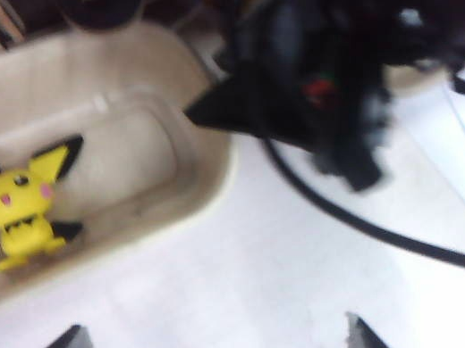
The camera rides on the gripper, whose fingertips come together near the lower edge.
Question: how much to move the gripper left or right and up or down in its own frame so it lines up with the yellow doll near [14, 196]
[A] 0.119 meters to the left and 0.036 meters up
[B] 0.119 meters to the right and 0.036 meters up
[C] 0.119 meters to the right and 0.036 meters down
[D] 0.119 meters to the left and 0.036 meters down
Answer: D

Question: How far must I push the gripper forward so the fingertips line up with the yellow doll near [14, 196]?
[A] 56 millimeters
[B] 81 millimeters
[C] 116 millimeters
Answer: C

